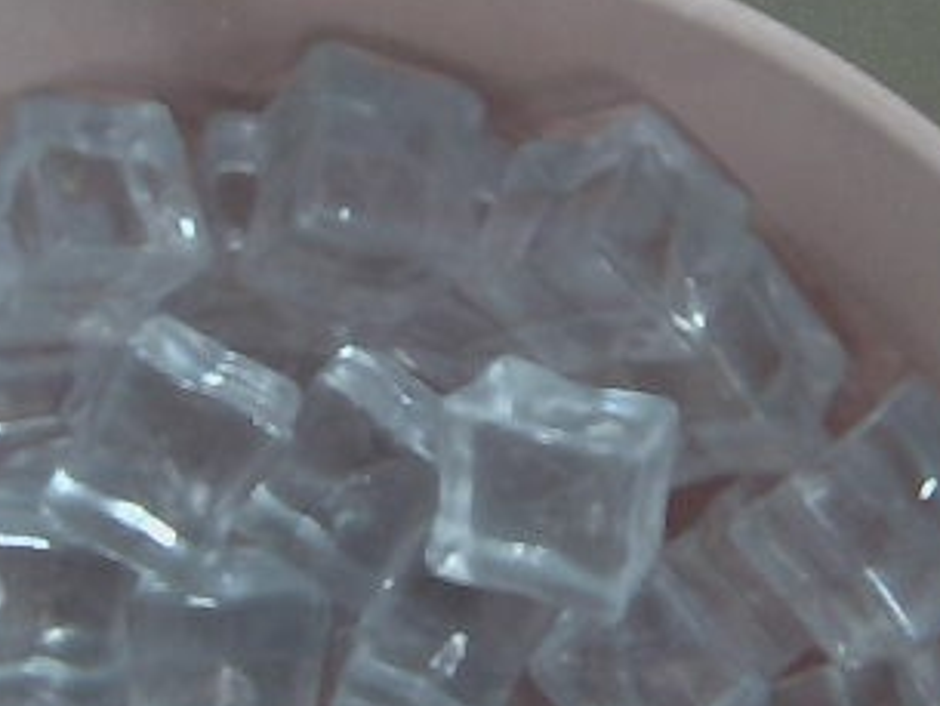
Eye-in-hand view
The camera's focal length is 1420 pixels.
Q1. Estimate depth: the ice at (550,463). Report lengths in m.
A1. 0.161 metres or so.

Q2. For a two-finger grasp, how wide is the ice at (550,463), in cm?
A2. About 2.6 centimetres.

